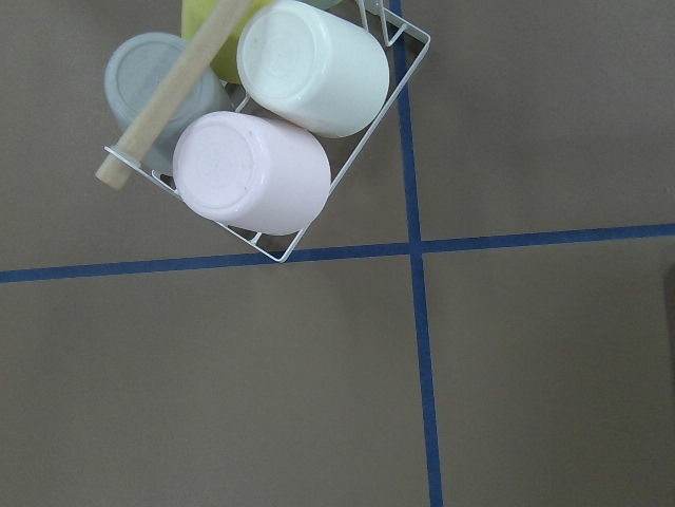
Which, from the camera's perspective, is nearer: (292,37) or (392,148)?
(292,37)

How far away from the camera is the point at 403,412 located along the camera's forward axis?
1.282 feet

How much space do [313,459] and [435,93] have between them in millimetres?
317

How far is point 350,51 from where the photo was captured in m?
0.273

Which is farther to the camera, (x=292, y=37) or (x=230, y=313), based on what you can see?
(x=230, y=313)

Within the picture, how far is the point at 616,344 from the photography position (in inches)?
15.19

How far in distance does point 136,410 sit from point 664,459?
1.376 feet

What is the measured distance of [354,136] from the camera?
41.4 cm

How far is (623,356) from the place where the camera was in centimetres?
38.5

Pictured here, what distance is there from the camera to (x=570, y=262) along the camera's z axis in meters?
0.394

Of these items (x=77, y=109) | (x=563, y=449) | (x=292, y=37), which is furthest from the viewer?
(x=77, y=109)

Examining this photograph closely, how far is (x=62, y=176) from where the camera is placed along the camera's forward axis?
1.395 ft

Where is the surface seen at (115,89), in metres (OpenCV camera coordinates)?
(-0.117, -0.088, 0.258)

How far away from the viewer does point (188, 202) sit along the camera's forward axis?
26.0 centimetres

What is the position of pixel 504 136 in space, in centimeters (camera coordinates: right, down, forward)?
(13.8, -9.9, 40.8)

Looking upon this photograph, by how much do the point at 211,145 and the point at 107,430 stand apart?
279 mm

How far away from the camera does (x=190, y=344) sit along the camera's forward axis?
40.5 centimetres

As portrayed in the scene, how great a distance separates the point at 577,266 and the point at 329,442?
24.3 cm

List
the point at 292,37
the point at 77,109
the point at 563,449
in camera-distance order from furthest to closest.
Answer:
1. the point at 77,109
2. the point at 563,449
3. the point at 292,37

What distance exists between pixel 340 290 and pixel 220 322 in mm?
102

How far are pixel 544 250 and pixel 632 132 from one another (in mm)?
123

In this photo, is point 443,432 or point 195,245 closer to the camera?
point 443,432

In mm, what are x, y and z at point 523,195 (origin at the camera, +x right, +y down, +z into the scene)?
(152, -49, 402)
